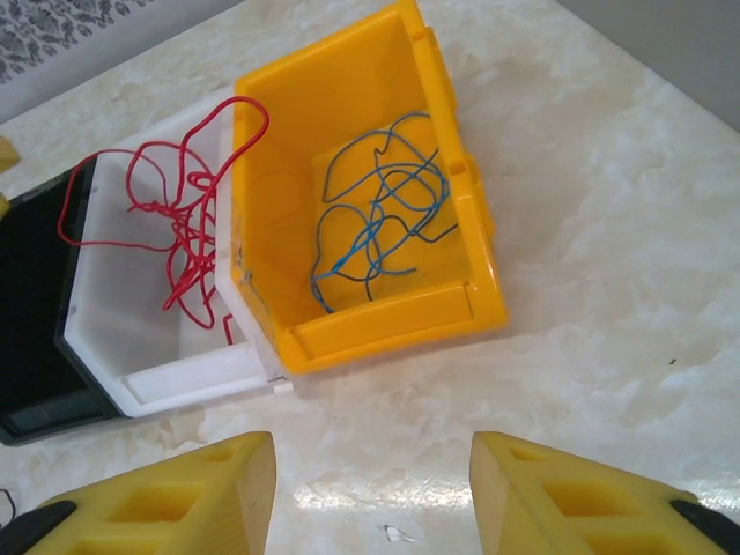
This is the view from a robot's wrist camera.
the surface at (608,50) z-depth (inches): 11
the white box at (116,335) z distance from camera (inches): 11
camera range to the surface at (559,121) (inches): 11
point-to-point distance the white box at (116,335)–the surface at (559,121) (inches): 12
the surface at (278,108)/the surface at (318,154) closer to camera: surface at (278,108)
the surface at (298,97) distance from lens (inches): 11
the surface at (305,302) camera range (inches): 10
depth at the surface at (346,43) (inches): 10
